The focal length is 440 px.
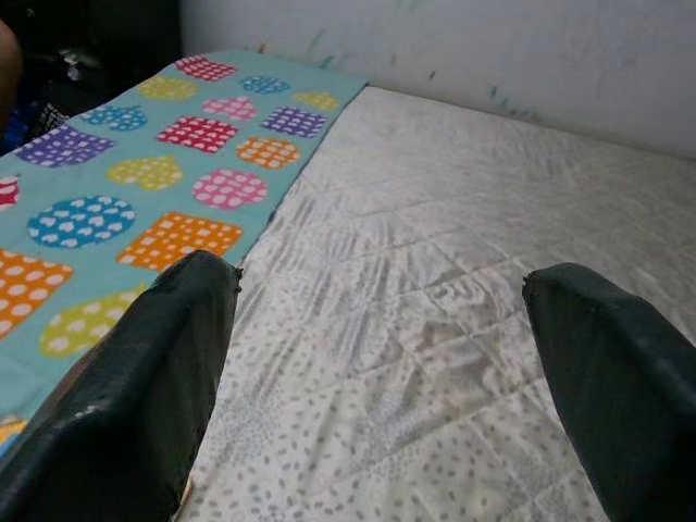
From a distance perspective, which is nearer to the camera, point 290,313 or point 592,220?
point 290,313

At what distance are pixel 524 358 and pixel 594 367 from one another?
512 mm

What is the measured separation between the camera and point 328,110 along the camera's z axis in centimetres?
106.0

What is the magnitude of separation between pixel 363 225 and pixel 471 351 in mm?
273

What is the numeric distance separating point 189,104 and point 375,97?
1.606 feet

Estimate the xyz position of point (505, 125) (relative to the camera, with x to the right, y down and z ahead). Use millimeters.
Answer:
(425, -354, 1180)

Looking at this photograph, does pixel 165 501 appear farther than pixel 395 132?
No

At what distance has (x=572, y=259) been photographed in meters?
0.729

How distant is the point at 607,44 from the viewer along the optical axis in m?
1.101

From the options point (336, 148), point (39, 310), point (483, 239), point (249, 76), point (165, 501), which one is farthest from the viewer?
point (249, 76)

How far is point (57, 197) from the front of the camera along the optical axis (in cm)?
66.0

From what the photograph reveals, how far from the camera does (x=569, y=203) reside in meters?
0.883

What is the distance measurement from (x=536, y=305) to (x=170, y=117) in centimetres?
95.1

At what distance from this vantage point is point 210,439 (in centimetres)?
41.0

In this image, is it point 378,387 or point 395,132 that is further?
point 395,132

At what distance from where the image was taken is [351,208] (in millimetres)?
751

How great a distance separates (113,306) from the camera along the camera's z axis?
0.515 meters

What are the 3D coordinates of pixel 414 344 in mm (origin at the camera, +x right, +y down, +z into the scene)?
(82, 105, 535)

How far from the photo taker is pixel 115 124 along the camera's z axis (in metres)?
0.856

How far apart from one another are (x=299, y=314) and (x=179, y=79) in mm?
779

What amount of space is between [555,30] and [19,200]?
1212mm

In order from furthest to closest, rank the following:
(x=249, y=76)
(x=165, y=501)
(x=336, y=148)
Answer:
1. (x=249, y=76)
2. (x=336, y=148)
3. (x=165, y=501)

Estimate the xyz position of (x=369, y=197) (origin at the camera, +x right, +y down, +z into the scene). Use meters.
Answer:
(0.040, -0.107, 0.788)
